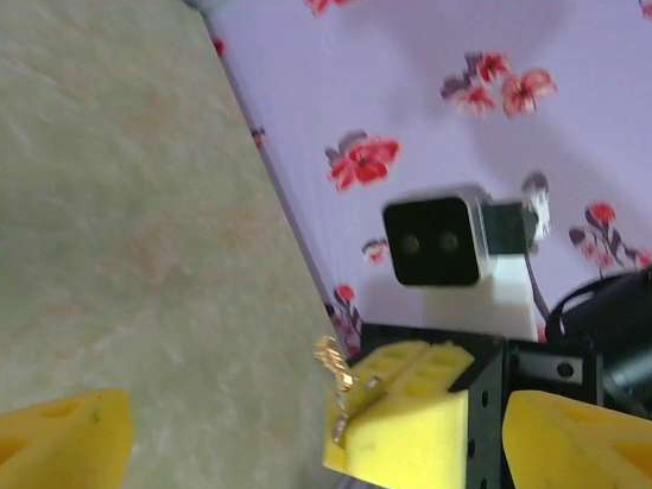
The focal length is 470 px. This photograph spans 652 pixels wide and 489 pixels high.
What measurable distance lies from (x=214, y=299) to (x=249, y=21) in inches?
19.94

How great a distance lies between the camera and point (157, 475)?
34.5cm

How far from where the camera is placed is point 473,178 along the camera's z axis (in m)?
0.67

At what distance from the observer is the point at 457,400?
0.463 ft

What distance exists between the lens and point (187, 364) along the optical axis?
1.368 feet

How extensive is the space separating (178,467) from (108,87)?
0.37 meters

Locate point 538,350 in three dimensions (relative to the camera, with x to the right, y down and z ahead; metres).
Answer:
(0.085, 0.042, 0.188)

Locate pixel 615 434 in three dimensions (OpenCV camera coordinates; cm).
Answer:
(4.4, 2.9, 7.1)

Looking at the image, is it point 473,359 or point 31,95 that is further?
point 31,95

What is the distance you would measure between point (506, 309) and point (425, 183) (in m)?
0.51

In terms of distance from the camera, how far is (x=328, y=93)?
28.63 inches

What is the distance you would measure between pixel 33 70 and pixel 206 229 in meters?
0.22

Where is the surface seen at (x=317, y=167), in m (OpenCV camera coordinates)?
(-0.014, -0.123, 0.746)

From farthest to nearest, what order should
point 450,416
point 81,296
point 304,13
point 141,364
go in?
point 304,13
point 141,364
point 81,296
point 450,416

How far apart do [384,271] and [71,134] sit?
0.47 metres

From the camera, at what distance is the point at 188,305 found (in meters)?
0.45

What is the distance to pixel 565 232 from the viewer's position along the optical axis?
632 mm

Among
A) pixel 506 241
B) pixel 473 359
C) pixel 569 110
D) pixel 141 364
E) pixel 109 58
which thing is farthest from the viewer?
pixel 569 110

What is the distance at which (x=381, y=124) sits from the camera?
70.3cm

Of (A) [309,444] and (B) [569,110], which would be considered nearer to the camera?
(A) [309,444]

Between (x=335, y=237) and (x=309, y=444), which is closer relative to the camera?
(x=309, y=444)

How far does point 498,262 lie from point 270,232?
48.0 cm

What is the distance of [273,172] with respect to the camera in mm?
769
